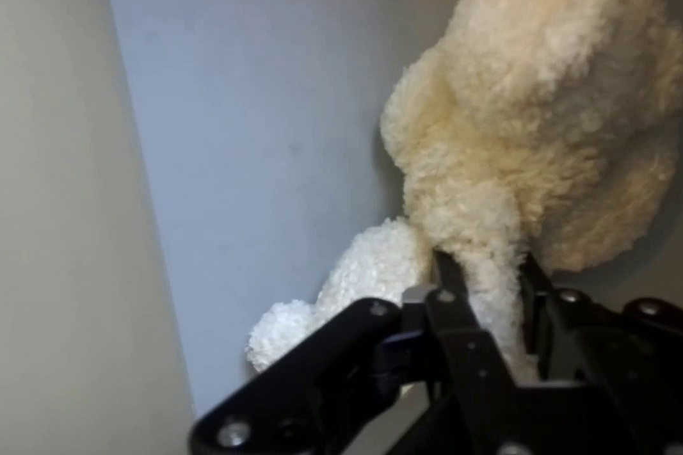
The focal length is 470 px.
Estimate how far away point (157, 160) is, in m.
0.201
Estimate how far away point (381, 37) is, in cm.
19.4
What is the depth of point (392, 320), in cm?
11.7
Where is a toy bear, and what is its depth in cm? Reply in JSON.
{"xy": [536, 135], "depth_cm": 14.5}
